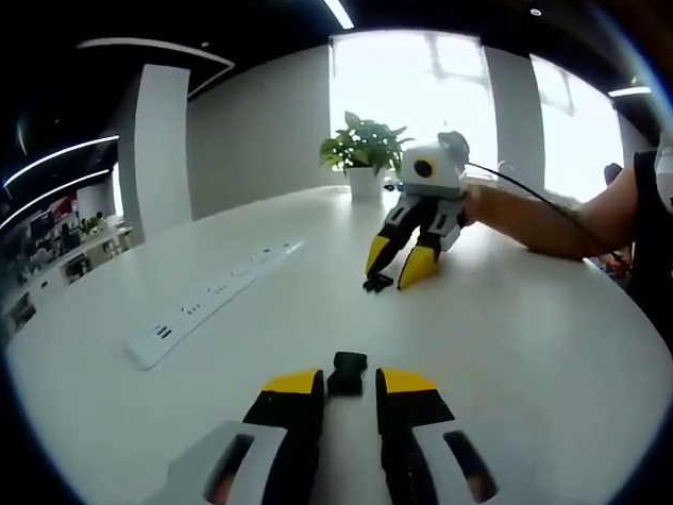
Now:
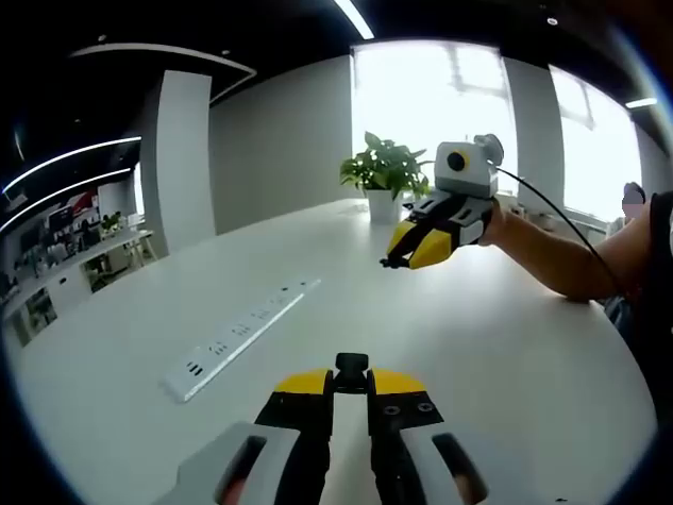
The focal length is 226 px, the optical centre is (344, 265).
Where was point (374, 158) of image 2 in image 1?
[354, 138]
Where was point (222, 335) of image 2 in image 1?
[196, 295]
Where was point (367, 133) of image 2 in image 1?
[347, 113]
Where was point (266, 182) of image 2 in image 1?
[244, 173]
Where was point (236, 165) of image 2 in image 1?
[214, 158]
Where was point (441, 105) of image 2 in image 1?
[420, 92]
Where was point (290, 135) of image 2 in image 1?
[268, 125]
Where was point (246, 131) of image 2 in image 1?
[223, 123]
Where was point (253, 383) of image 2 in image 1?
[229, 339]
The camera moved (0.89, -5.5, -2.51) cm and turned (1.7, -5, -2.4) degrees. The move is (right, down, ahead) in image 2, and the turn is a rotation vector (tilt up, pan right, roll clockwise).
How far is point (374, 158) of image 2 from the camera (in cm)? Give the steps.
Same point in image 1: (354, 138)
Lens distortion: too large to triangulate
Depth by eye ≈ 78.3 cm
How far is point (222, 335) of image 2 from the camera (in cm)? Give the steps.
Same point in image 1: (196, 295)
Lens distortion: too large to triangulate
Depth by eye ≈ 25.1 cm
